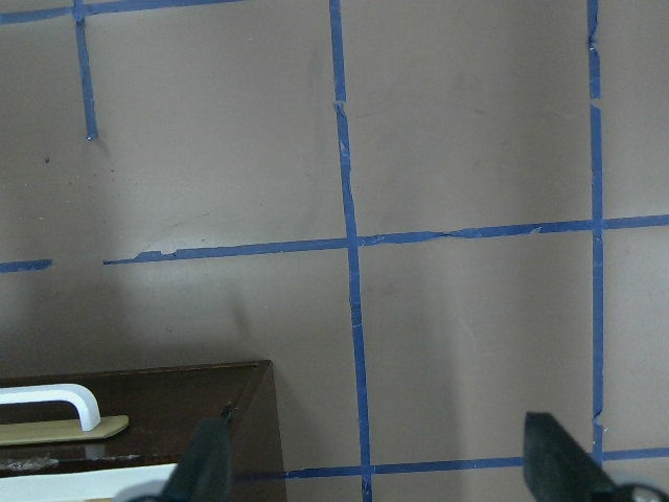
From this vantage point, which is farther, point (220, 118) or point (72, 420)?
point (220, 118)

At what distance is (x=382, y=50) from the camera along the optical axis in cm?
45.6

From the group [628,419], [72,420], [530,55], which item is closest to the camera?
[72,420]

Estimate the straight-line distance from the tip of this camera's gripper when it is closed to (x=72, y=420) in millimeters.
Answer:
322

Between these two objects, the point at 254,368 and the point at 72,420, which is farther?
the point at 254,368

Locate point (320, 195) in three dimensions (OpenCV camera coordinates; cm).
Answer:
(-1.6, -5.5, 47.4)

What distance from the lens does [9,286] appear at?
49.4 cm

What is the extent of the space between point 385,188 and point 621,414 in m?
0.332

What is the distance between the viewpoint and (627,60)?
1.479 ft

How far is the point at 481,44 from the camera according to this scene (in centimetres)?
45.3

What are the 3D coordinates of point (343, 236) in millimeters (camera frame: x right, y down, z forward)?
(7, -14, 478)

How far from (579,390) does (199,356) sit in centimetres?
38.7

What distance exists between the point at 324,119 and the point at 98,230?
25.0 centimetres

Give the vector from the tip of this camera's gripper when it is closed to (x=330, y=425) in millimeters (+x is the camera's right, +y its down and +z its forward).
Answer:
(-18, 122, 342)

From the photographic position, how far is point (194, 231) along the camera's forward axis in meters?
0.482

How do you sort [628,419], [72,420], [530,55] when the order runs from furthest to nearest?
[628,419], [530,55], [72,420]

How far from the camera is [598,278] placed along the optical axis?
47.6cm

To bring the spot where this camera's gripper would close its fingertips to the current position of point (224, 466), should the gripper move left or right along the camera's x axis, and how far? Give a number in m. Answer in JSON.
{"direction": "left", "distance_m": 0.044}

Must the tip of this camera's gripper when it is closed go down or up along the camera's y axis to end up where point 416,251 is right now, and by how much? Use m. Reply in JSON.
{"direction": "up", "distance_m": 0.057}

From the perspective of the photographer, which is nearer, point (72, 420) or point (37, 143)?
point (72, 420)

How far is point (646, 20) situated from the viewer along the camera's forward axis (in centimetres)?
44.6

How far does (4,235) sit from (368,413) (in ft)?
1.345

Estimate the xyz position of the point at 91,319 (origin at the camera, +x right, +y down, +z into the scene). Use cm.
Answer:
(-25.0, 7.0, 49.6)

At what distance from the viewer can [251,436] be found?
1.270 ft

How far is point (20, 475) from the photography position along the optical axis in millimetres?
302

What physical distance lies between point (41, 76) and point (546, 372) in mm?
576

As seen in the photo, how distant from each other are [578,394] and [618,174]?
0.728 feet
